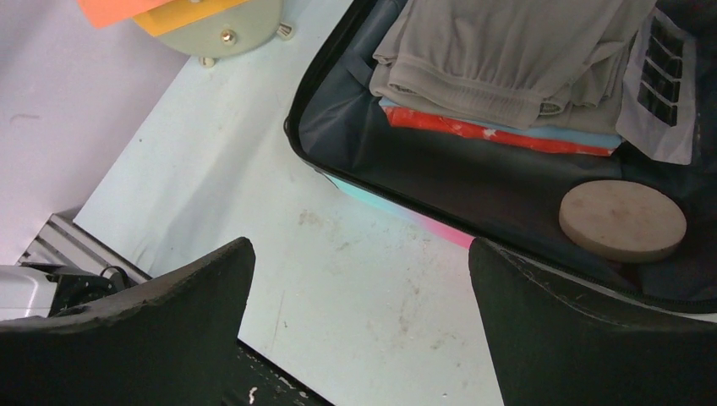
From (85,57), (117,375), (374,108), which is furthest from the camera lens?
(85,57)

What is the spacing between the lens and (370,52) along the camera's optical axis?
437 millimetres

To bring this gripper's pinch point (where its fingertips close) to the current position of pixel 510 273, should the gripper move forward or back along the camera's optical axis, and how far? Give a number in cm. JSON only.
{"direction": "back", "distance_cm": 4.2}

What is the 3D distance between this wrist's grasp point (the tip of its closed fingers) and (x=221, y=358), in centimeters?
6.4

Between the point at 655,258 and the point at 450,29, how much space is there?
278mm

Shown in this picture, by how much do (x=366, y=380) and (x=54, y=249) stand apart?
0.547 metres

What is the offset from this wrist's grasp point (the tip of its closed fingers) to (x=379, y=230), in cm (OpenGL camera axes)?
(2.1, -1.4, -27.8)

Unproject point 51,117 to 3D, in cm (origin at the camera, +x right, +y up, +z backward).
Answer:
(-48.1, 13.3, -55.9)

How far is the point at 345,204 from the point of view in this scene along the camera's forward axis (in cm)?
45.4

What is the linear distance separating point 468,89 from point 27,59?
60.9 centimetres

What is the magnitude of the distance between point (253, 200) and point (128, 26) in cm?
39.1

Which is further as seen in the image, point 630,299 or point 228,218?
point 228,218

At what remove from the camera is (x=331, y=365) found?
38.6cm

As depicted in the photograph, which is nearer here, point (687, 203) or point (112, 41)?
point (687, 203)

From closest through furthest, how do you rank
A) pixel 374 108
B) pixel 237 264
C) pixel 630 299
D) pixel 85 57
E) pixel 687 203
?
pixel 237 264 → pixel 630 299 → pixel 687 203 → pixel 374 108 → pixel 85 57

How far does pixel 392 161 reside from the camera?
1.412 ft

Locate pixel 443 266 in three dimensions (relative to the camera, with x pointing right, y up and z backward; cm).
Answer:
(8.8, -6.8, -39.0)

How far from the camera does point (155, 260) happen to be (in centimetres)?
51.0

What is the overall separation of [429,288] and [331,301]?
0.110 metres

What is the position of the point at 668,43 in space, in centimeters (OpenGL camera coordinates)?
(30.7, 16.0, -36.1)

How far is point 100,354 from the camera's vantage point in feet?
0.208

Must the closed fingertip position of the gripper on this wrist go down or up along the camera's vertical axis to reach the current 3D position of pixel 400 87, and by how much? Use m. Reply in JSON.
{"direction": "up", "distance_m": 0.138}

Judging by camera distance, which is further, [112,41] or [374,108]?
[112,41]

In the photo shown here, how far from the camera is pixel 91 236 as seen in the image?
568 millimetres

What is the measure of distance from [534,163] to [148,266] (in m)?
0.514

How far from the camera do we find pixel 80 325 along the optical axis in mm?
65

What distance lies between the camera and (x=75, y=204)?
0.622m
